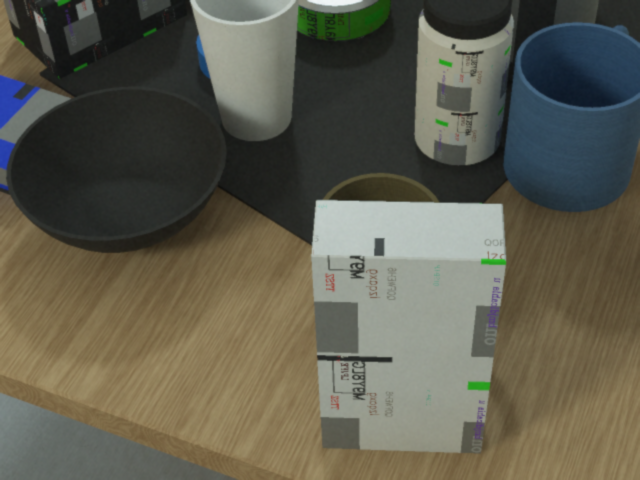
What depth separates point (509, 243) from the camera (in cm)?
77.0

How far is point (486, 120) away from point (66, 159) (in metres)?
0.288

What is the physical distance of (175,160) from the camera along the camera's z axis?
2.663 ft

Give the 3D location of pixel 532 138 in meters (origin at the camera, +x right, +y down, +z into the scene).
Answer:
(0.137, -0.065, 0.753)

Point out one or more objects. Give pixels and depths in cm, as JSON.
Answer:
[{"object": "mug", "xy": [569, 138], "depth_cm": 73.6}, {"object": "cup", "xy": [250, 62], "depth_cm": 77.6}]

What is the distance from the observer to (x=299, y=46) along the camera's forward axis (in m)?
0.909

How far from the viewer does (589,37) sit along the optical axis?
2.551 feet

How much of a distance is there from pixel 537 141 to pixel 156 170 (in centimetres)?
26.2

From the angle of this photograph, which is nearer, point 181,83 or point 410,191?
point 410,191

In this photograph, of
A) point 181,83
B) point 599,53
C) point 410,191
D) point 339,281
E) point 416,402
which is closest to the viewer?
point 339,281

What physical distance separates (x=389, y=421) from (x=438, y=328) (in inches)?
3.47

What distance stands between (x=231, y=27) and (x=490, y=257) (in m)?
0.289

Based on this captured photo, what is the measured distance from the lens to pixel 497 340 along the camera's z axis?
718 millimetres

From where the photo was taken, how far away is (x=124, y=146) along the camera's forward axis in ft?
2.691

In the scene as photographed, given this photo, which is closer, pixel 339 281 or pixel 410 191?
pixel 339 281

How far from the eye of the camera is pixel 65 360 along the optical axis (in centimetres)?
71.8

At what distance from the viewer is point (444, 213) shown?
1.838 feet

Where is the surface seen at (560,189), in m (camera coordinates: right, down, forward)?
(0.158, -0.033, 0.770)
